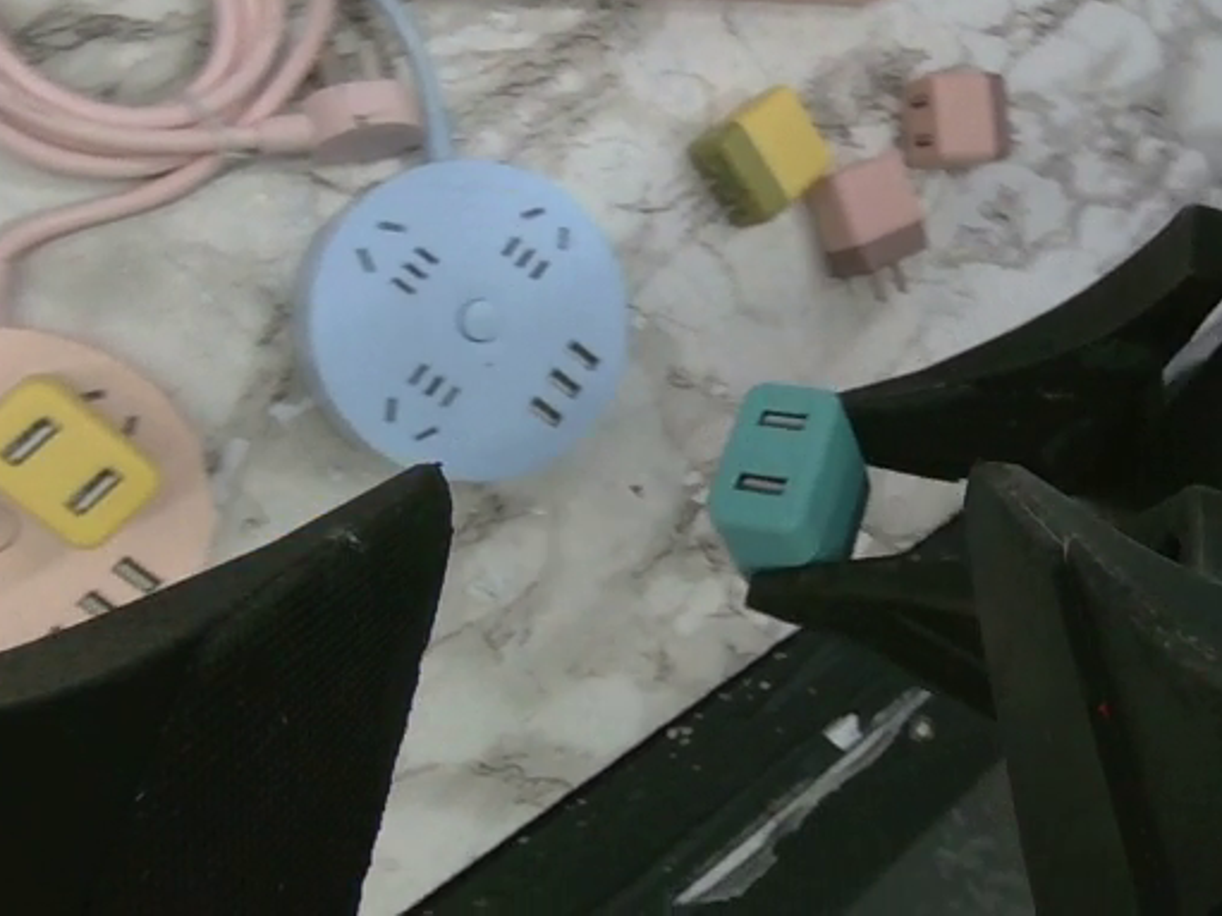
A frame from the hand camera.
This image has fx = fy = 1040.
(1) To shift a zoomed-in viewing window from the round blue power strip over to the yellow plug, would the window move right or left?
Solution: left
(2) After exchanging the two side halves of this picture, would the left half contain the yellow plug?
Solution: no
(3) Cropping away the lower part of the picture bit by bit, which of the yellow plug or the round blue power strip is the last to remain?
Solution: the round blue power strip
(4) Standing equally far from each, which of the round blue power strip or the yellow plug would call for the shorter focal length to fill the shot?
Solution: the round blue power strip
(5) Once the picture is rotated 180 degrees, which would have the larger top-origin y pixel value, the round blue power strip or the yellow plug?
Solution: the round blue power strip
